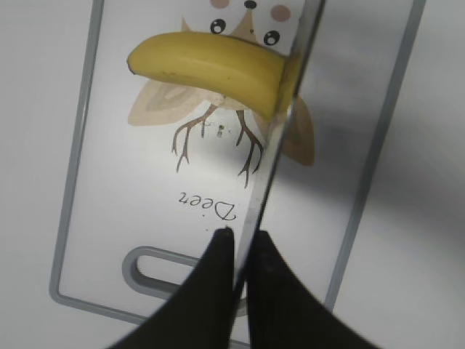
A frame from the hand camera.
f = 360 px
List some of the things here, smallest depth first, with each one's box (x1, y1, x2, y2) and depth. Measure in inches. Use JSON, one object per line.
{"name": "yellow banana", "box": [128, 32, 285, 121], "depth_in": 8.6}
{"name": "white cutting board", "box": [60, 0, 411, 316], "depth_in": 10.7}

